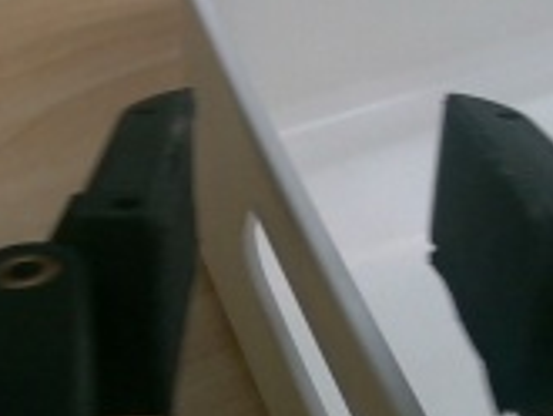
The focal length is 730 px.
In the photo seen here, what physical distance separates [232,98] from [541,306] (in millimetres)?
43

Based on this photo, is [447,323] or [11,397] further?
[447,323]

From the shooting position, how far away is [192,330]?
0.179 m

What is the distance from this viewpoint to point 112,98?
207 mm

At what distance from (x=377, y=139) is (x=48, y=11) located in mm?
109

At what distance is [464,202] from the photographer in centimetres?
9.8

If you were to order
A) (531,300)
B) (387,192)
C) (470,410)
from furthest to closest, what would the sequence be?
(387,192)
(470,410)
(531,300)

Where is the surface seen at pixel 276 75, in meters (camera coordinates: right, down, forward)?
(0.000, -0.035, 0.190)

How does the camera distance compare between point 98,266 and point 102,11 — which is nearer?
point 98,266

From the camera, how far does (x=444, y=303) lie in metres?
0.190

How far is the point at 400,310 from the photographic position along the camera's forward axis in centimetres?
18.7

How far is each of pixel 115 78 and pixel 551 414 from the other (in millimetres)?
159

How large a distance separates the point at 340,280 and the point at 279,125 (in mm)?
128

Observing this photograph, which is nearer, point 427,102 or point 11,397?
point 11,397

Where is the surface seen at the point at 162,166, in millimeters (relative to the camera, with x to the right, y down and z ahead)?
(-14, -5, 85)

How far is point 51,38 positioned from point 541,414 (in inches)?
7.01

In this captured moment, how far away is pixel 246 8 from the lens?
163mm

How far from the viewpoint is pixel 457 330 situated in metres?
0.187

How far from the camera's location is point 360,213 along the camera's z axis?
0.651 feet

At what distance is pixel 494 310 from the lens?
9.1 cm

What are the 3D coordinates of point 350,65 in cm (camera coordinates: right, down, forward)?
(2.0, -4.0, 20.0)

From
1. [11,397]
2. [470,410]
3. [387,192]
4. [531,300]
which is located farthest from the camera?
[387,192]

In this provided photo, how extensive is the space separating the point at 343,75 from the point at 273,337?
0.319 feet
